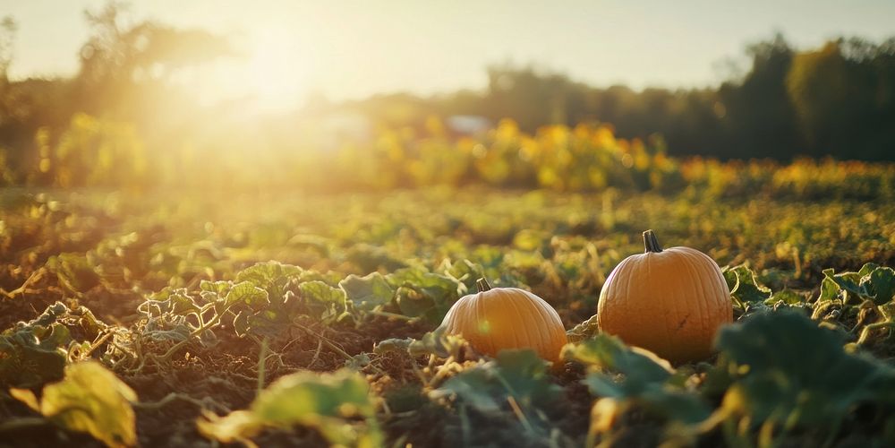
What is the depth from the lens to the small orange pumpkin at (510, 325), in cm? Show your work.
Opposite edges: (450, 307), (567, 343)
Physical span across the line of sight ≈ 38.1 cm
Apparent span = sqrt((567 - 450)^2 + (343 - 307)^2) = 122 px
Focal length ≈ 680 px
Distance = focal length * physical span / apparent span = 680 * 38.1 / 122 = 212.4 cm
